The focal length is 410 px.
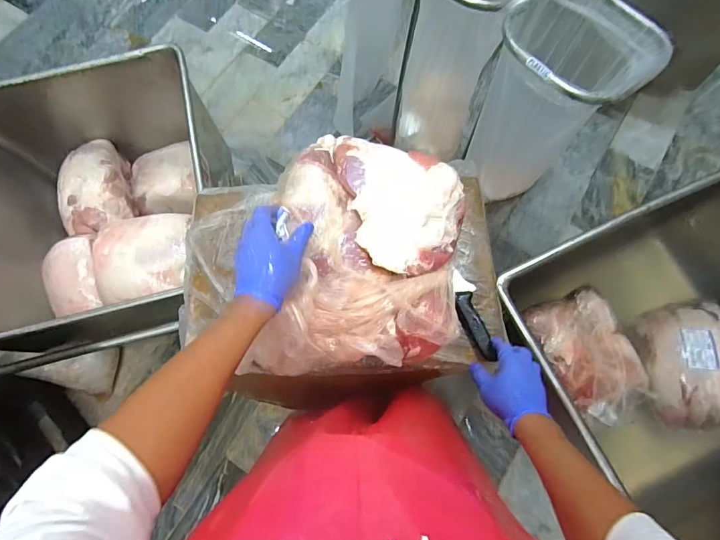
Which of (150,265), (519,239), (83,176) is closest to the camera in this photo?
(150,265)

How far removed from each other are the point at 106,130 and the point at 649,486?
1788 mm

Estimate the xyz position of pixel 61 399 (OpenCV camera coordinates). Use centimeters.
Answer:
(-100.2, 43.4, 135.3)

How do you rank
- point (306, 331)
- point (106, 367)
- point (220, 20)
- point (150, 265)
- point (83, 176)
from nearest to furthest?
point (306, 331), point (150, 265), point (83, 176), point (106, 367), point (220, 20)

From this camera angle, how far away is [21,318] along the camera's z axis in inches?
42.08

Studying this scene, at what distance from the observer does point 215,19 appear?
176.9cm

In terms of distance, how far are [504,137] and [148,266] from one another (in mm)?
990

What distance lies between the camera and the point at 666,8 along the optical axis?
1267 millimetres

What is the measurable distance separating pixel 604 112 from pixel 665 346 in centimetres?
104.3

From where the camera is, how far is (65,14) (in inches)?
68.24

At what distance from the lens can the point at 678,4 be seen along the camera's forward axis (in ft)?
4.07

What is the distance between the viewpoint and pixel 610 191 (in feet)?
5.12

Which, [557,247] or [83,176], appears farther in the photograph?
[83,176]

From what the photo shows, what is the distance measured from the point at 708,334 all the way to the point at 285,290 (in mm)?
1126

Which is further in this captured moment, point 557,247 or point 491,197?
point 491,197

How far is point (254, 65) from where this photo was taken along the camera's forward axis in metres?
1.74

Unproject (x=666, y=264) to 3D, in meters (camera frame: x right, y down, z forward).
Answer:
(0.849, -0.016, 1.140)

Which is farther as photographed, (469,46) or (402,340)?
(469,46)

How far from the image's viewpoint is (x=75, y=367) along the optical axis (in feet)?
4.20

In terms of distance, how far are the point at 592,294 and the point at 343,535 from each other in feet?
3.46

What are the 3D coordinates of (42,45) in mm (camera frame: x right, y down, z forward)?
(-1333, -941, 1669)

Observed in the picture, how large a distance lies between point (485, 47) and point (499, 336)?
752mm

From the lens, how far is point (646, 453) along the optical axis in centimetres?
103.3
